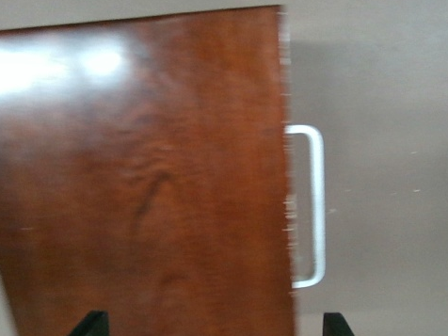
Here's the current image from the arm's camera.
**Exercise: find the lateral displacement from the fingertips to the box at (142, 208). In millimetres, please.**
Should be 67 mm left.

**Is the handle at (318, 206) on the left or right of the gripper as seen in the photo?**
right

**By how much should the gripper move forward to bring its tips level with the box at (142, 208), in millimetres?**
The box at (142, 208) is 134 mm ahead.

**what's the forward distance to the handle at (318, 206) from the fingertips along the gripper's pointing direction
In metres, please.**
0.355 m forward.

